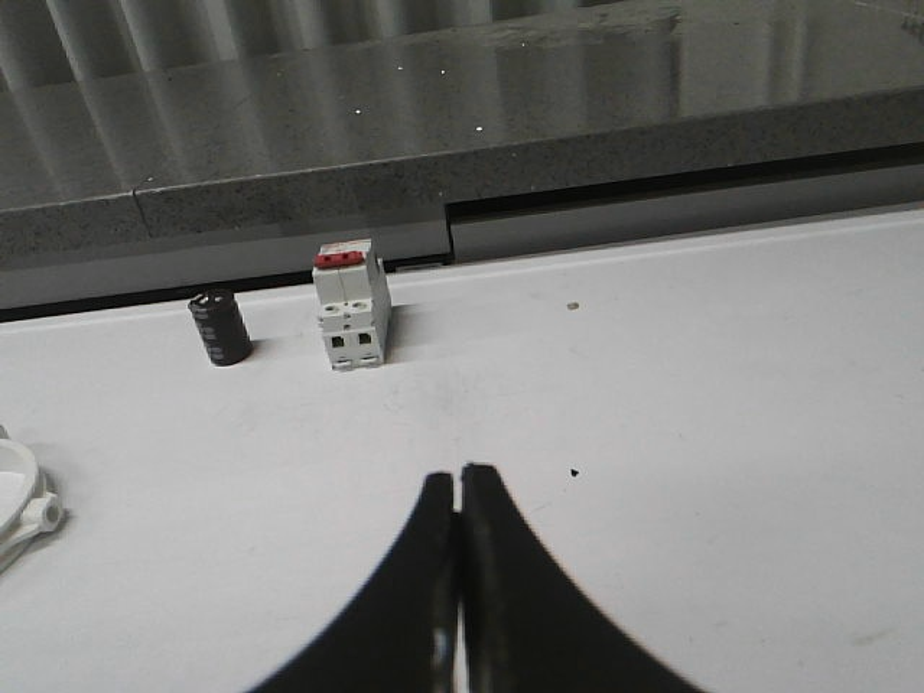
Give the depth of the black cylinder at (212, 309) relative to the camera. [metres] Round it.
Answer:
Around 0.47 m.
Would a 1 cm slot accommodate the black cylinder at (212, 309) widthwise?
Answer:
Nope.
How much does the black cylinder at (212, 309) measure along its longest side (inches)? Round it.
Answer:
Around 2 in.
